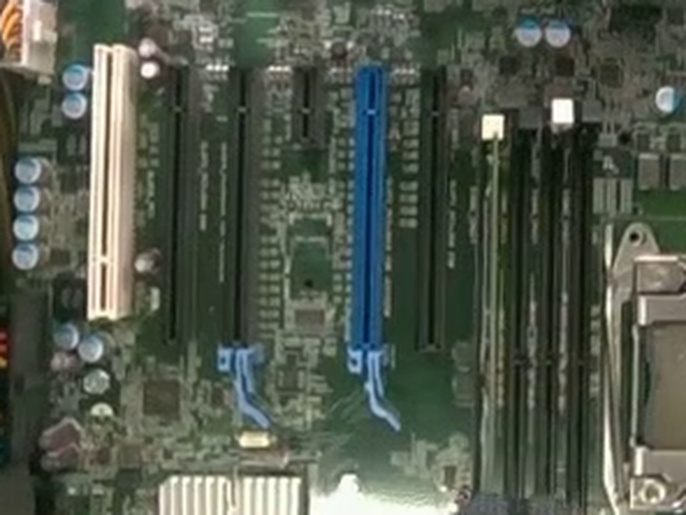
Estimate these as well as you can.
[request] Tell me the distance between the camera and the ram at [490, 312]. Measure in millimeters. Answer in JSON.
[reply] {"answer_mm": 295}
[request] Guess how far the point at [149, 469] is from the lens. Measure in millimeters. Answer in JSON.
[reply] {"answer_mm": 313}
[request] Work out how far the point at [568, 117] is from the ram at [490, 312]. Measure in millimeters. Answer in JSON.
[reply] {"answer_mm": 68}
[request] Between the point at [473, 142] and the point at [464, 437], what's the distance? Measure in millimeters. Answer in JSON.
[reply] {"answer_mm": 96}
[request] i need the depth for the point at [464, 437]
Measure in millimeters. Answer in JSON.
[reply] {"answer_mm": 301}
